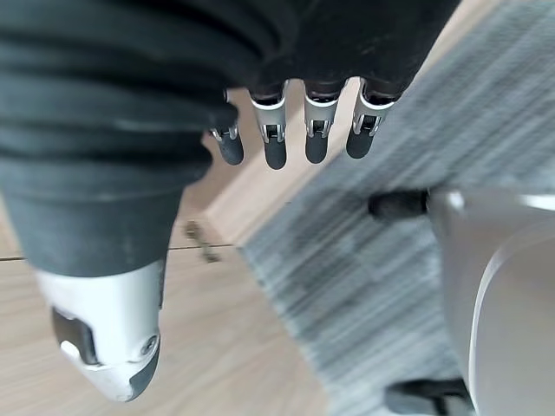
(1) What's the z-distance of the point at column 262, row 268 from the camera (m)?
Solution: Around 0.696 m
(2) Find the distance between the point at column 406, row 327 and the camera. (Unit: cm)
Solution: Around 57.0 cm
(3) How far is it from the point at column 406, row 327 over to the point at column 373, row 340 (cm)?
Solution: Around 7.5 cm
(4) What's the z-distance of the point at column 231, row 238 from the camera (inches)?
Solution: Around 25.4 in
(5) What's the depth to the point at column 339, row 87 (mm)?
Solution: Around 123 mm
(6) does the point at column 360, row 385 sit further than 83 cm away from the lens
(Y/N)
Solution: N
